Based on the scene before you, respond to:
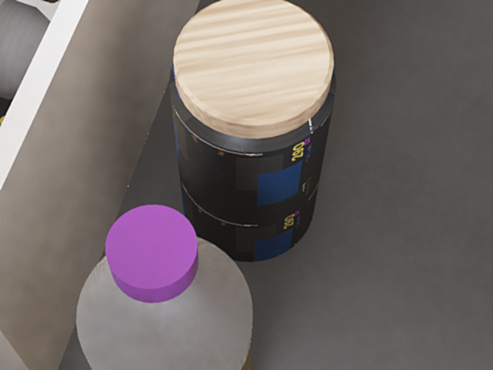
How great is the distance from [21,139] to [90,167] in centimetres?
9.8

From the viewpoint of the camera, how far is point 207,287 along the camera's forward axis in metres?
0.311

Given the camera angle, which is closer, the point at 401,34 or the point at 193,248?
the point at 193,248

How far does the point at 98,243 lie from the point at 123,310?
0.197 metres

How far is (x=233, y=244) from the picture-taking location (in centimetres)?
48.2

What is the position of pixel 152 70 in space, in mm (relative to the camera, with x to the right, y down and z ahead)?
(-56, -68, 520)

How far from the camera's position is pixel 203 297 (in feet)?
1.012

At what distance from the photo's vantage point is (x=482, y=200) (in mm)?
528

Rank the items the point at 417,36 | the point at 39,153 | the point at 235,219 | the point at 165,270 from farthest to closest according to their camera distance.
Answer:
the point at 417,36
the point at 235,219
the point at 39,153
the point at 165,270

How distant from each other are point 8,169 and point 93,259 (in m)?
0.160

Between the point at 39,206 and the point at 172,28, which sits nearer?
the point at 39,206

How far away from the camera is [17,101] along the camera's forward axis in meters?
0.355

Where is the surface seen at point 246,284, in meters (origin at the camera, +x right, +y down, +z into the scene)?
(0.000, 0.039, 0.344)

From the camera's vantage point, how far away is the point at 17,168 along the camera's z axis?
1.141 ft

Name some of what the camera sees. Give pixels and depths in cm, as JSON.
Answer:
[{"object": "jar", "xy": [251, 123], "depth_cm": 37.6}]

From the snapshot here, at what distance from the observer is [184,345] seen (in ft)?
1.019

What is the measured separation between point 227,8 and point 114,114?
96 mm

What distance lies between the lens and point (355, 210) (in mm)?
524
